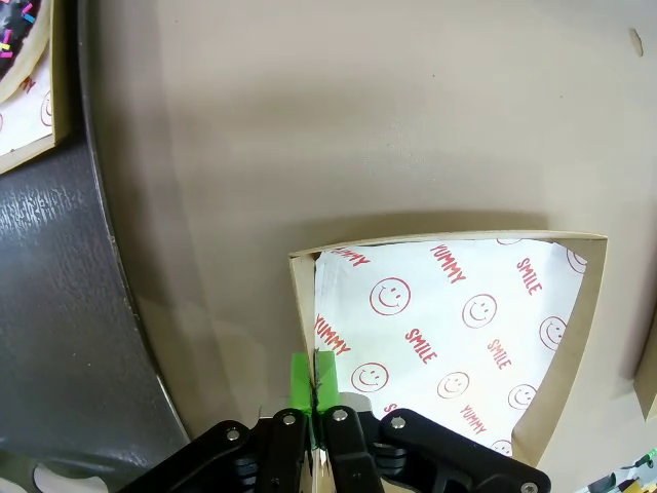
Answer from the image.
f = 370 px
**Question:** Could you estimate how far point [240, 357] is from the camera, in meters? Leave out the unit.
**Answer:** 0.165

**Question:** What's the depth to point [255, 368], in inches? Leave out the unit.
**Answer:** 6.6

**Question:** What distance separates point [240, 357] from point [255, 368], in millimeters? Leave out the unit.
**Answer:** 9

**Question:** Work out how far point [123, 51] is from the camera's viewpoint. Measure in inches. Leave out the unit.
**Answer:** 4.7

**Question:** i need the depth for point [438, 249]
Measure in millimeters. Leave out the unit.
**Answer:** 146

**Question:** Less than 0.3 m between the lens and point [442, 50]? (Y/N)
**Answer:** Y

